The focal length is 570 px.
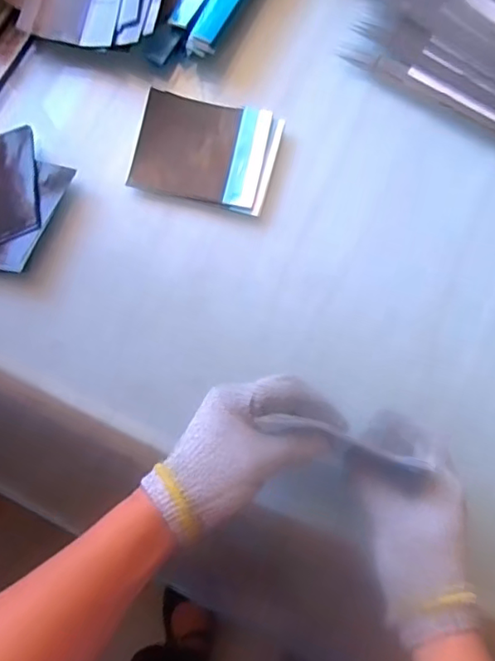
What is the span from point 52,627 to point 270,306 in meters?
0.30

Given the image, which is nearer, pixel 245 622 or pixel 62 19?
pixel 62 19

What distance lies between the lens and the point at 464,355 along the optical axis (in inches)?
19.81

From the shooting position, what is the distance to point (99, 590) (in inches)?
13.53

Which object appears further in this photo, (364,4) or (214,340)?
(364,4)

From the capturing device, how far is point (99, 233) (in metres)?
0.54

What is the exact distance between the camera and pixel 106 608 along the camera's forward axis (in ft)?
1.14

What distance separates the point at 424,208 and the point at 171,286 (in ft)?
0.82

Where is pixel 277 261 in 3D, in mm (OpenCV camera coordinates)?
(28, -64, 535)

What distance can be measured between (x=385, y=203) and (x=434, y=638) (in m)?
0.36

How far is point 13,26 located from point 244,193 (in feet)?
1.00

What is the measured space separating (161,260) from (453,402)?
0.960ft

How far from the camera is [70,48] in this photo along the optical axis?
57.4 cm

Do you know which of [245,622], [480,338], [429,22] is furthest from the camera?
[245,622]

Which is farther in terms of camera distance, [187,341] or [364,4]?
[364,4]

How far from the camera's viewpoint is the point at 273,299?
1.734 feet

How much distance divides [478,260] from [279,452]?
0.28m

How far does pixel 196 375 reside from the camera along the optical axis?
51.8cm

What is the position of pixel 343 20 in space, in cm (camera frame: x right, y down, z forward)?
(10.0, -32.2, 58.3)

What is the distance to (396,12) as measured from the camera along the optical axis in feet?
1.90

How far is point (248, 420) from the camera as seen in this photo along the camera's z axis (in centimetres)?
38.0

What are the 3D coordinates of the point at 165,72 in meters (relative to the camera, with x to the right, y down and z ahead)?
(-0.084, -0.263, 0.578)

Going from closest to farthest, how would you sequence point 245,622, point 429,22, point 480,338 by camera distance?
1. point 480,338
2. point 429,22
3. point 245,622
